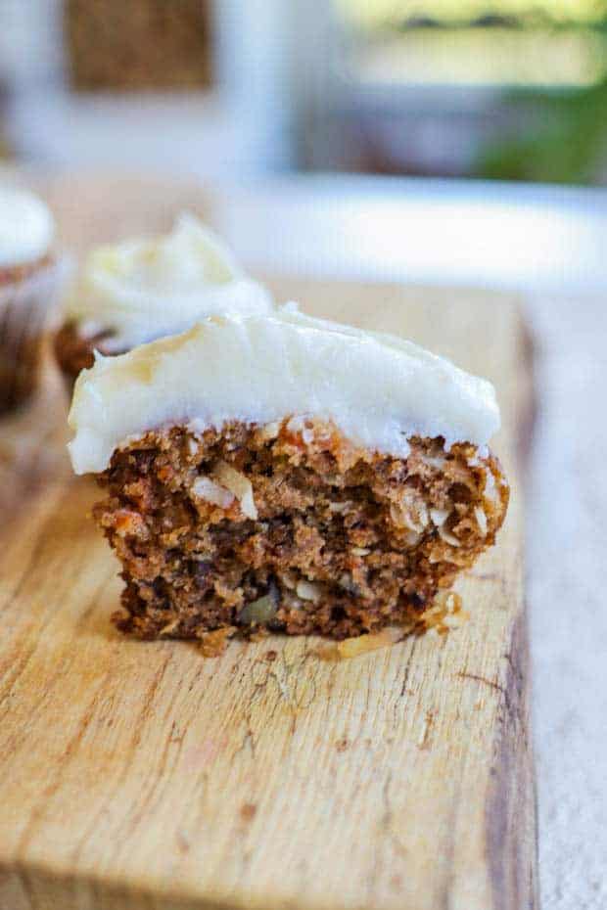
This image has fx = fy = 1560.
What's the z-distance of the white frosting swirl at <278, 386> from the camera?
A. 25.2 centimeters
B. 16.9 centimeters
A
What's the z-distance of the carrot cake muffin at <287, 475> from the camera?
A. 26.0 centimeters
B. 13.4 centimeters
A
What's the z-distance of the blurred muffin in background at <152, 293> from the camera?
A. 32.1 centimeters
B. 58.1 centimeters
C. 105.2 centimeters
A
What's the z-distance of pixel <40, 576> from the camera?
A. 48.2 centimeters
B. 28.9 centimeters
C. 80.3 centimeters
B
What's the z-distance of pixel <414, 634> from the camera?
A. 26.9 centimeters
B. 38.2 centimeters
A
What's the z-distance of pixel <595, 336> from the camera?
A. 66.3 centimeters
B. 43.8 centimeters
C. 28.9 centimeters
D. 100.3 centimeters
B
